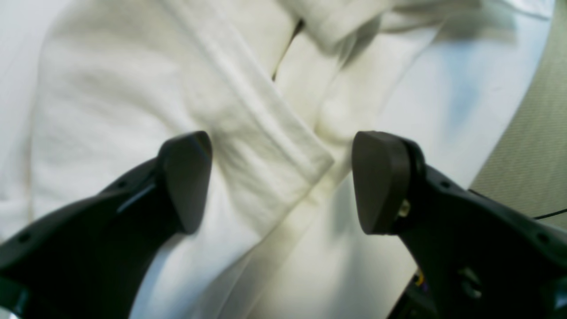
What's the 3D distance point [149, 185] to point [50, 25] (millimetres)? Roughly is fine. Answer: 115 millimetres.
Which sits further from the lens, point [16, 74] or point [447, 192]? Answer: Point [16, 74].
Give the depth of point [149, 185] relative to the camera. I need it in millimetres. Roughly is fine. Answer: 73 millimetres.
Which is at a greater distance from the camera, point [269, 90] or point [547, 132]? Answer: Point [547, 132].
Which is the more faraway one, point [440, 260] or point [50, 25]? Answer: Point [50, 25].
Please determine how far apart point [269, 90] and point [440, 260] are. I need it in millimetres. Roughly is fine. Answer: 87 millimetres.
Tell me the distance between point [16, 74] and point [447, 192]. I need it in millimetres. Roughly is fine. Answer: 197 millimetres.
